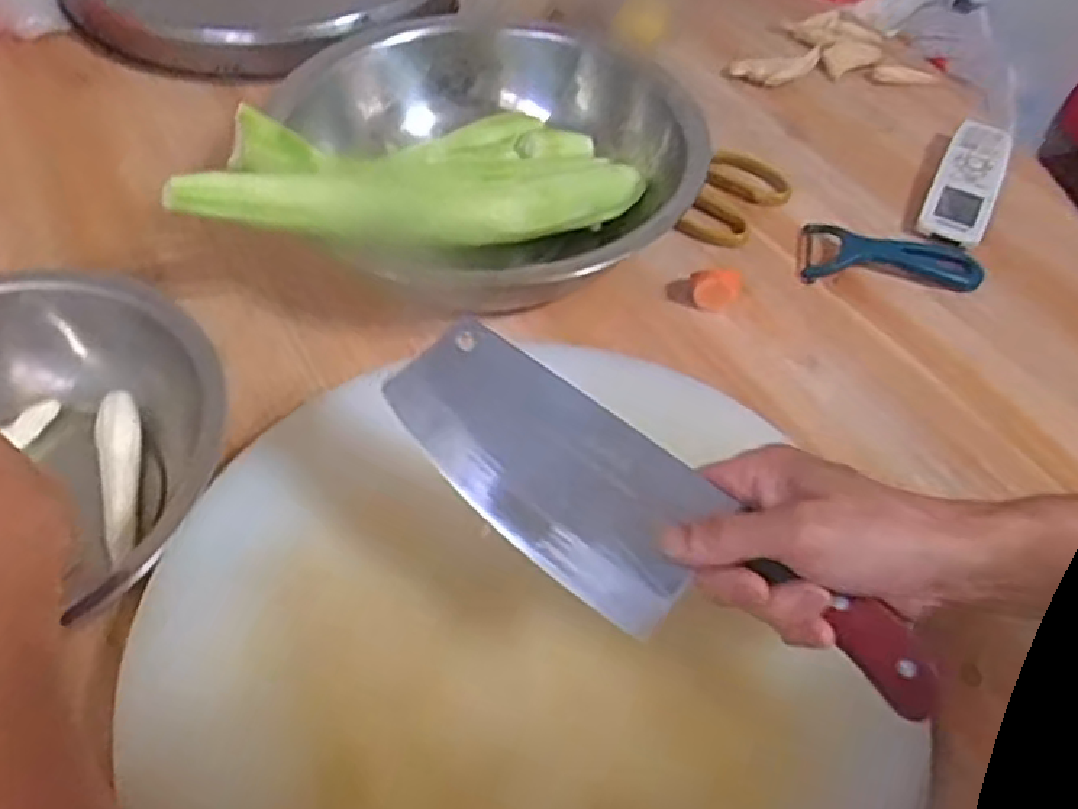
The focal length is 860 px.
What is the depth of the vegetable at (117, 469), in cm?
53.4
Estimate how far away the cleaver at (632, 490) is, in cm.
41.5
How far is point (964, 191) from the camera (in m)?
0.708
